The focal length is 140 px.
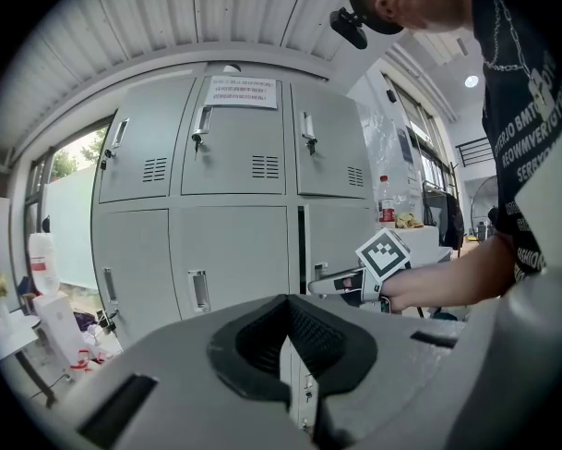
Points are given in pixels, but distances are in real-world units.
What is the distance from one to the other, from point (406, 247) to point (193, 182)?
1.516 ft

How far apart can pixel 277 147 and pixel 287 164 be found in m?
0.058

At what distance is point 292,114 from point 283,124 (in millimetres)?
60

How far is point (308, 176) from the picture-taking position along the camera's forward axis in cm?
36.4

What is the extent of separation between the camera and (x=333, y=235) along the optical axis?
38.4cm

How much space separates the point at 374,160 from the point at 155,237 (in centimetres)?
84.9

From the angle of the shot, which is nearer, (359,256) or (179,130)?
(359,256)

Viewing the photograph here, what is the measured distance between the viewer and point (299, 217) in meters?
0.364

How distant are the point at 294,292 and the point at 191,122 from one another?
54.7 cm

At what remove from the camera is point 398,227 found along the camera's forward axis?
0.515m

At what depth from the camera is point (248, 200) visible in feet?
1.091

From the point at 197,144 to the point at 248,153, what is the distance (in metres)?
0.129

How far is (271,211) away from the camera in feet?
1.132

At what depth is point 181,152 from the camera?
0.293 m

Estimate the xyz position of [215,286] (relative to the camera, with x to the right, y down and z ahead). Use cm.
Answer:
(-15.9, 14.9, 30.4)

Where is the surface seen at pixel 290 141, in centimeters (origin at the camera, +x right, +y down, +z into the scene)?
(2.5, -23.6, 36.1)

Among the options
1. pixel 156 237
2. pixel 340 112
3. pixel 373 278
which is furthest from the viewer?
pixel 340 112

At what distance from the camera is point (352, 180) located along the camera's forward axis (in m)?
0.408

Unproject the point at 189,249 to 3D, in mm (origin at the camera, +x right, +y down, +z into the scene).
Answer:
(-215, 58, 294)

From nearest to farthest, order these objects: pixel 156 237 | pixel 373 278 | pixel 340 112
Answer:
pixel 373 278 < pixel 156 237 < pixel 340 112

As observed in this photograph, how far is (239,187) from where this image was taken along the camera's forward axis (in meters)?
0.328

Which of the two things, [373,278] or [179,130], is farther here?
[179,130]

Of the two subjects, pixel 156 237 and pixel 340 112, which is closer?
pixel 156 237
